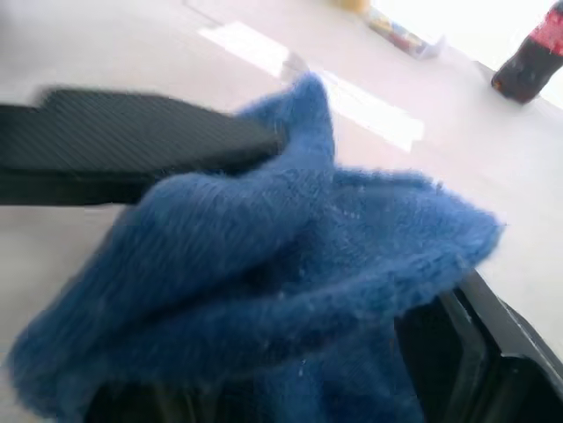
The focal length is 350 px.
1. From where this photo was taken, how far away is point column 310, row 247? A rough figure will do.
7 cm
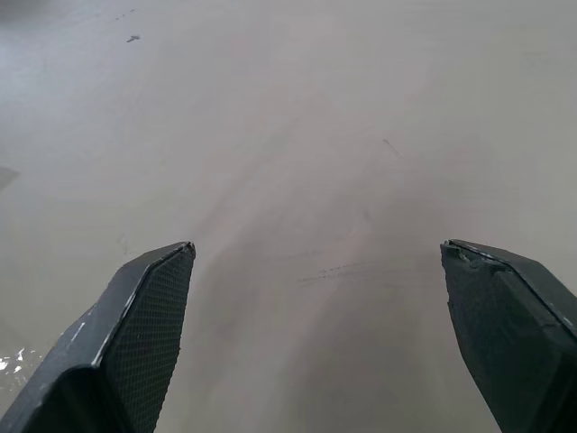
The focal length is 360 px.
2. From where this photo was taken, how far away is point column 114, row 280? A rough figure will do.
7 cm
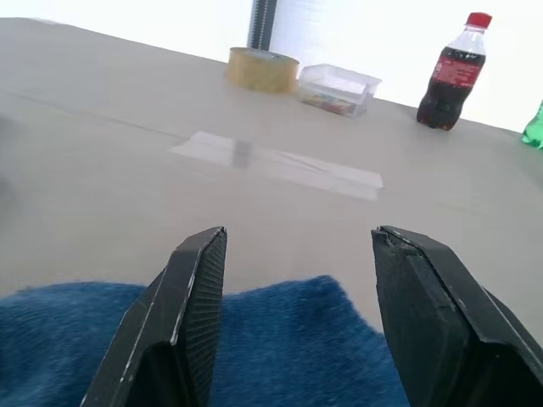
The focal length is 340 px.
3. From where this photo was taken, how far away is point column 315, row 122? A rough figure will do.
41 cm
